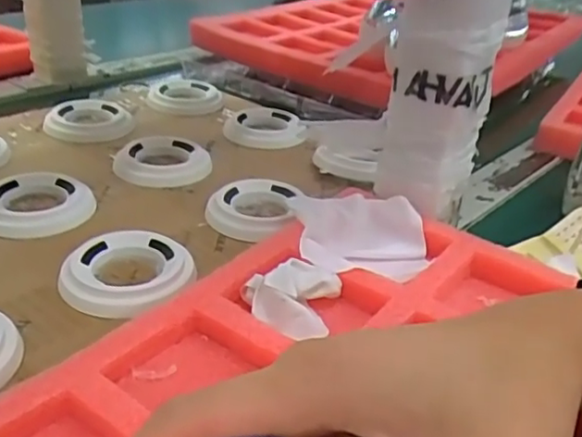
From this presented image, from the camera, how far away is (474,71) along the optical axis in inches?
13.49

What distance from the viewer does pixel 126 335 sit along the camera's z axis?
0.268 meters

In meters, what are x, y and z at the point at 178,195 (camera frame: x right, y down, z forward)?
(-0.080, -0.016, 0.439)

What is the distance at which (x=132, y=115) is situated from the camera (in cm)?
55.9

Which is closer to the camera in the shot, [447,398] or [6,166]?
[447,398]

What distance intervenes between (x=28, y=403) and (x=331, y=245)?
177mm

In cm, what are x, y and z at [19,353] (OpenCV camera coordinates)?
(-12.4, 6.1, 28.4)

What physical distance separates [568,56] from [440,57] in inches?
27.63

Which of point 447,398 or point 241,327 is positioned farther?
point 241,327

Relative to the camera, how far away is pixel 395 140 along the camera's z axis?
0.379 metres

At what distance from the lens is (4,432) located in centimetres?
22.7

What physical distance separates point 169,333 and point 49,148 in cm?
26.5

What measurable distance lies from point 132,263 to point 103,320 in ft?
0.158

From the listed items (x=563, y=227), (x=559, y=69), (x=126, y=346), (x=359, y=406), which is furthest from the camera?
(x=559, y=69)

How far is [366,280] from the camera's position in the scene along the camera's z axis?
1.043 ft

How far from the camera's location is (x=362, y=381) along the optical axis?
0.558 feet

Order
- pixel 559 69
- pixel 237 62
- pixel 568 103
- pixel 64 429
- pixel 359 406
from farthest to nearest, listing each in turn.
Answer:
pixel 559 69
pixel 237 62
pixel 568 103
pixel 64 429
pixel 359 406

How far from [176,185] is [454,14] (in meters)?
0.223

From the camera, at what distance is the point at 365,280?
0.318m

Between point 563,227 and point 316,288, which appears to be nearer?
point 316,288

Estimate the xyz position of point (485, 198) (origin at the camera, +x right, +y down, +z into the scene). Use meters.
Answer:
(0.149, -0.015, 0.477)

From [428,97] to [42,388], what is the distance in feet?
0.800

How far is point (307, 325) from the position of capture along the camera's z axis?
0.296 m
